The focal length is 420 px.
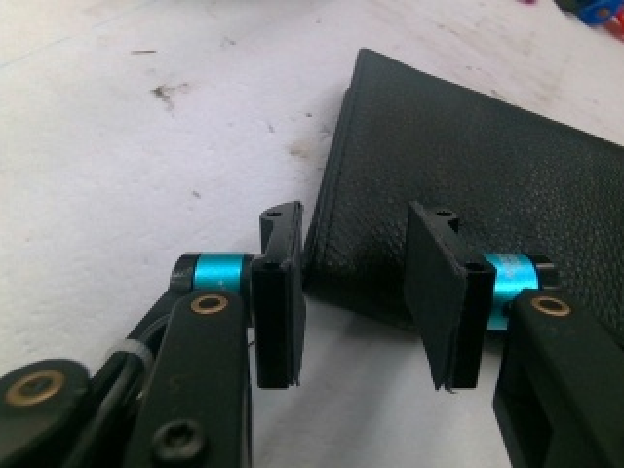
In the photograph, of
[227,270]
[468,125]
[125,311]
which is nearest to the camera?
[227,270]

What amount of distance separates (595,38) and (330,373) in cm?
26.9

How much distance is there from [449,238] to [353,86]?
94mm

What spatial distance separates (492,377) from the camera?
0.342 ft

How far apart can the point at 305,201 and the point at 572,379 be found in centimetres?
9.1

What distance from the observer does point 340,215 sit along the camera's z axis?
0.11 m

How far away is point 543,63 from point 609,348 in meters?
0.21

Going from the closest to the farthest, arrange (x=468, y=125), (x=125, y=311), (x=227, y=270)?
(x=227, y=270) < (x=125, y=311) < (x=468, y=125)

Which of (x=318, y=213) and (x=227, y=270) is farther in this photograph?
(x=318, y=213)

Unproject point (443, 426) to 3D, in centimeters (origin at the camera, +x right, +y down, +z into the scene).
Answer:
(3.4, 5.0, 10.9)

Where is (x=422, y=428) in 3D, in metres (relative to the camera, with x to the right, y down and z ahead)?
(0.028, 0.050, 0.107)

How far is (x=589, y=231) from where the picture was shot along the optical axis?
0.443 feet

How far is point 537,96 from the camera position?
0.661 feet

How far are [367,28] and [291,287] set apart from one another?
0.17 m

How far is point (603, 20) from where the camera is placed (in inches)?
10.16

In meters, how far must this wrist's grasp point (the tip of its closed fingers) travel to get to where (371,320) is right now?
0.02

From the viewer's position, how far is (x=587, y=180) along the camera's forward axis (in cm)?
15.5

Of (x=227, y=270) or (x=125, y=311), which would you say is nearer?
(x=227, y=270)

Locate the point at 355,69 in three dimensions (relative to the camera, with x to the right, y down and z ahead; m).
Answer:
(0.017, -0.064, 0.165)

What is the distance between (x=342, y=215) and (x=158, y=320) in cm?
5.5

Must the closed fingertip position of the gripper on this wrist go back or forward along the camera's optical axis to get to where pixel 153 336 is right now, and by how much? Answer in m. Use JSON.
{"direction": "back", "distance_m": 0.040}

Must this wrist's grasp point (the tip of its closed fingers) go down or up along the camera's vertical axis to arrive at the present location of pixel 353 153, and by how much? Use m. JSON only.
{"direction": "up", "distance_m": 0.033}

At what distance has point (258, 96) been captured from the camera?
0.513 ft

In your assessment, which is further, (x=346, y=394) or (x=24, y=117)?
(x=24, y=117)

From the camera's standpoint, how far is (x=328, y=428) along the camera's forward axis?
0.335 ft

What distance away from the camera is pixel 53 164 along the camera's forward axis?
4.83 inches

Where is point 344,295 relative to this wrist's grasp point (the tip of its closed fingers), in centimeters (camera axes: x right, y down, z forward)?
(-0.3, 0.8, -0.6)
